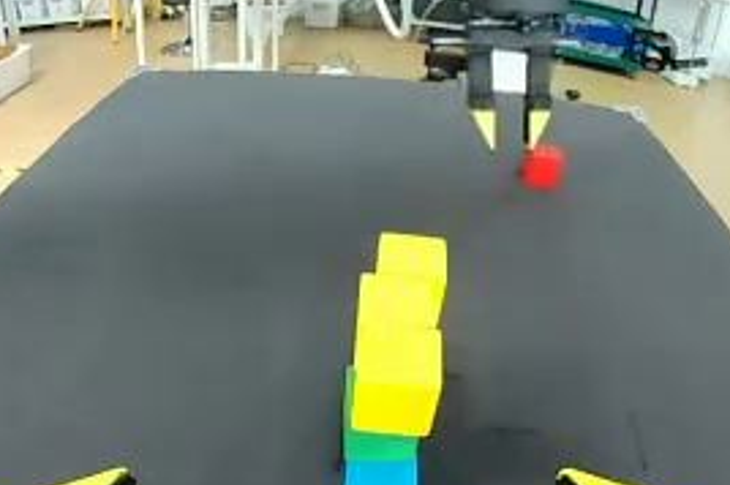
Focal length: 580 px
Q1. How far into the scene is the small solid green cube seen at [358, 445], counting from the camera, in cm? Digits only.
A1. 23.3

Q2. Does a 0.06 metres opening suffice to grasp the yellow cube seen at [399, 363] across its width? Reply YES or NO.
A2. YES.

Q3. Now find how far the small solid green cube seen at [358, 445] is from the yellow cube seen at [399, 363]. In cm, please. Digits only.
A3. 5.1

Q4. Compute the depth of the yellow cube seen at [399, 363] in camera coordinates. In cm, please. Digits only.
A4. 20.4

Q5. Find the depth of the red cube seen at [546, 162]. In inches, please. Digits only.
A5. 19.4

